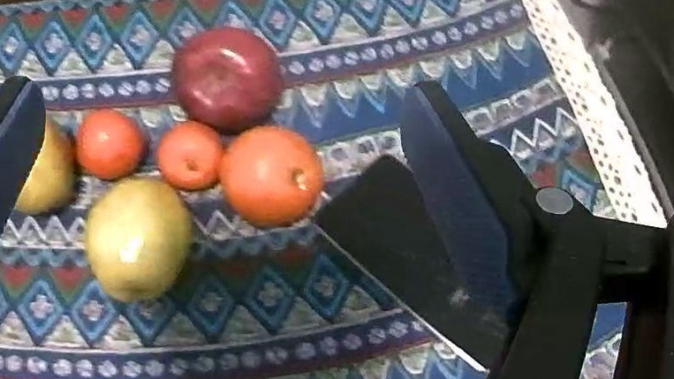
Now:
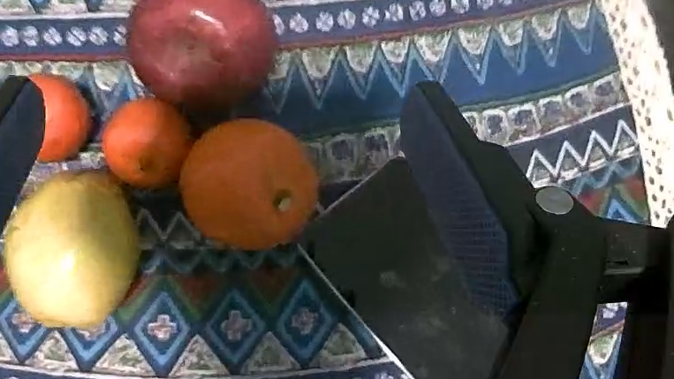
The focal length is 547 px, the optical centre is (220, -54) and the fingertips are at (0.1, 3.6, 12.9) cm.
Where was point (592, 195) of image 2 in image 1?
[547, 168]
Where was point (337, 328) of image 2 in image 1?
[352, 289]
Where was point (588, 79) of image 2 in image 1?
[529, 84]
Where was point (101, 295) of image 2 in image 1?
[162, 278]
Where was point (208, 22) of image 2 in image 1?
[233, 58]
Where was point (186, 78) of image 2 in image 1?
[219, 101]
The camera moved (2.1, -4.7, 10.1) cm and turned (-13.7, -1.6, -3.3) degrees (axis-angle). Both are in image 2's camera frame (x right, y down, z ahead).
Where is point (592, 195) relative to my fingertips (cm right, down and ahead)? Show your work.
Same point in image 1: (547, 168)
Lens distortion: too large to triangulate
Depth ≈ 22.5 cm
Right of the camera ≈ 20.4 cm
Down from the camera ≈ 13.7 cm
Offset = (right, down, depth) - fingertips = (20.4, 13.7, 22.5) - (0.1, 3.6, 12.9) = (20.3, 10.1, 9.6) cm
Would the fingertips close on that exact spot? no
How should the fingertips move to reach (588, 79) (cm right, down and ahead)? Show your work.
Same point in image 1: (529, 84)
Lens distortion: large, but it has little effect on this depth
Without the rotation = (529, 84) rotated by (13.7, 1.6, 3.3) degrees = (534, -31)
Shift in y = -31 - 79 = -110 px
Pixels from centre = -31 - (-54) = 23 px
Depth = (focal length × move down - pixels from centre × move ahead) / shift = (547 × (-4.7) - 23 × 10.1) / (-110) = (-2570.9 - 232.3) / (-110) = -2803.2 / (-110) = 25.5 cm
Right of the camera ≈ 21.2 cm
Down from the camera ≈ 7.7 cm
Offset = (right, down, depth) - fingertips = (21.2, 7.7, 25.5) - (0.1, 3.6, 12.9) = (21.1, 4.1, 12.6) cm
Would the fingertips close on that exact spot? no
